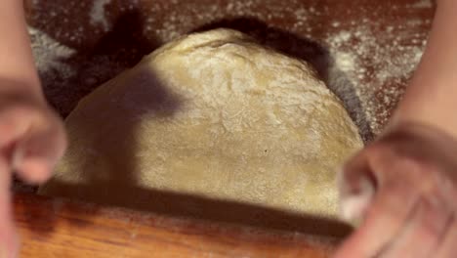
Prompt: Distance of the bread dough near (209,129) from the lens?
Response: About 37.4 inches.

